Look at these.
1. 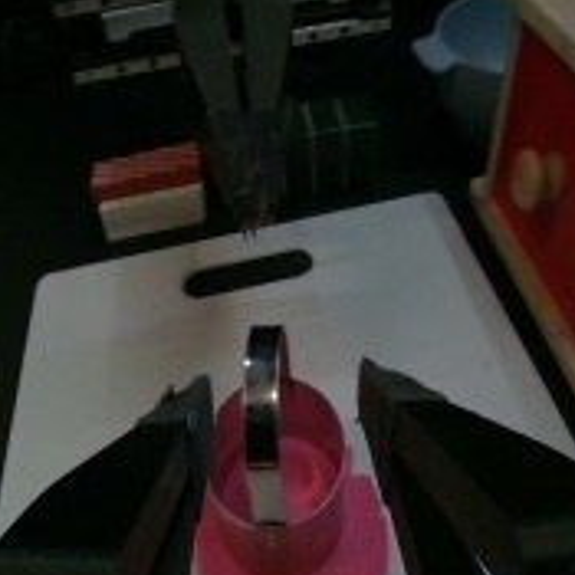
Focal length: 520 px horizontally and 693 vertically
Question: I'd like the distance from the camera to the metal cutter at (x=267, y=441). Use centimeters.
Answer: 17.2 cm.

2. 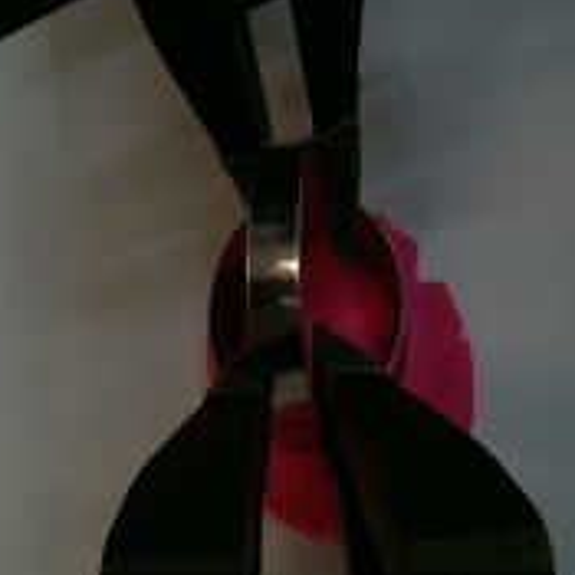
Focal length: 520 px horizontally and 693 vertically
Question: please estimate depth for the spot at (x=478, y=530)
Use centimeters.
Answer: 7.3 cm.

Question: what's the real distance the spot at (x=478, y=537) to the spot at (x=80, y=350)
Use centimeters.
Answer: 16.1 cm.

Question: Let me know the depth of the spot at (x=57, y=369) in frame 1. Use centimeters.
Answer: 31.9 cm.

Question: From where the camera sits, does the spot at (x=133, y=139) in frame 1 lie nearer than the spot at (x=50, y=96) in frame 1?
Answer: Yes.

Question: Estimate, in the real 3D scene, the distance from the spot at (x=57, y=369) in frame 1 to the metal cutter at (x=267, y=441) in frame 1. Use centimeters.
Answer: 20.3 cm.

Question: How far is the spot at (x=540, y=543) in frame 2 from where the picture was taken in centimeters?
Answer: 7.2 cm.

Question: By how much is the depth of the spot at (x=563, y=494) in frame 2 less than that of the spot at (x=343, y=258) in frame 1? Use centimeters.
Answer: 20.7 cm.

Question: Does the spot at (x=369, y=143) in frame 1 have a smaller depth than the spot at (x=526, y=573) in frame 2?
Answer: No.

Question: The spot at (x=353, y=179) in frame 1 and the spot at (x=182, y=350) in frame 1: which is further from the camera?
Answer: The spot at (x=353, y=179) in frame 1.

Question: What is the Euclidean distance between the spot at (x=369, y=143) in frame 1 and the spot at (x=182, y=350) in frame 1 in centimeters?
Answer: 18.5 cm.

